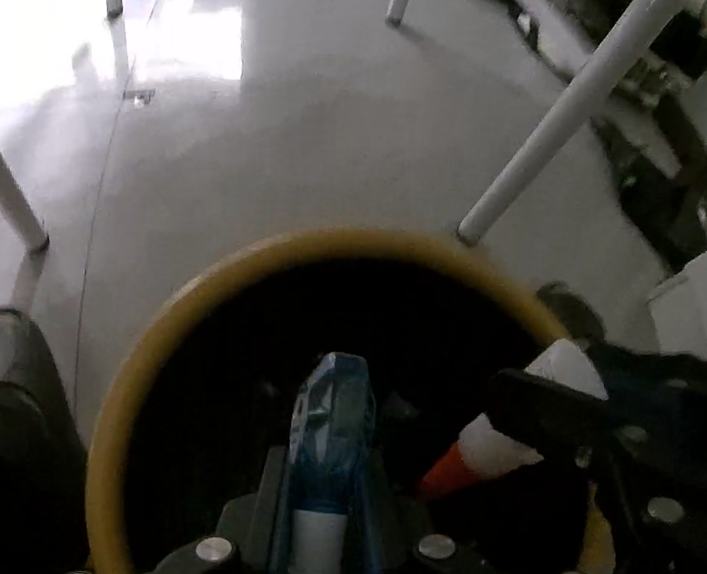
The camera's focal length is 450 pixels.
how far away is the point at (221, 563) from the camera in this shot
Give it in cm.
6.2
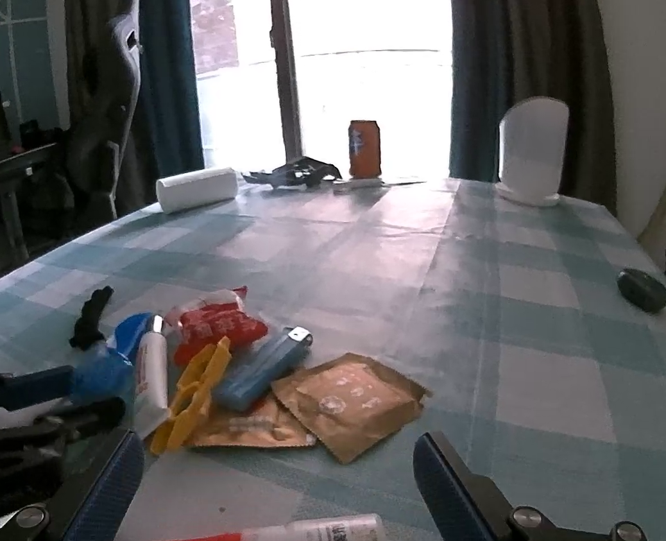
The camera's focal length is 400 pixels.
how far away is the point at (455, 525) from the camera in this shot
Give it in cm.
6.8
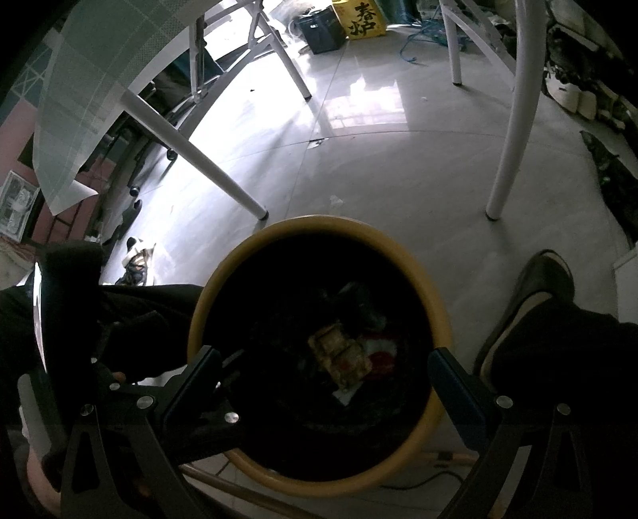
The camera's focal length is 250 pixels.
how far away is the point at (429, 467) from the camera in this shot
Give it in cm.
25.7
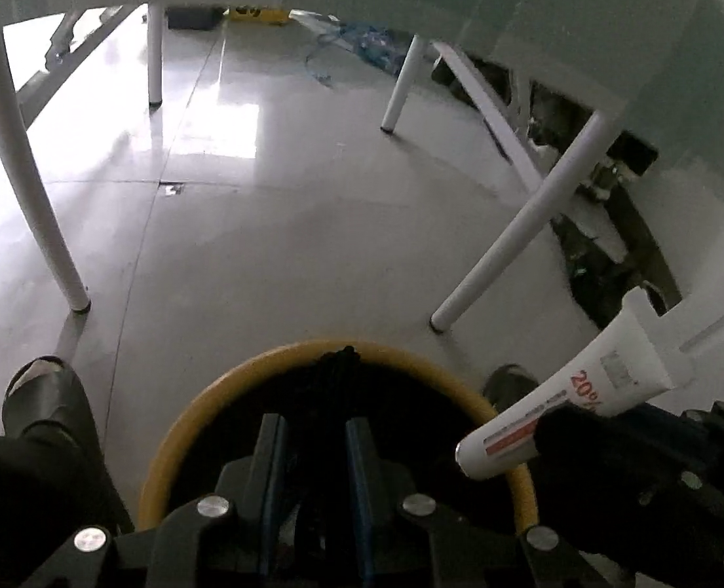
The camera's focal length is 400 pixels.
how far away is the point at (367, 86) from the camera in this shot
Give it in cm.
93.0
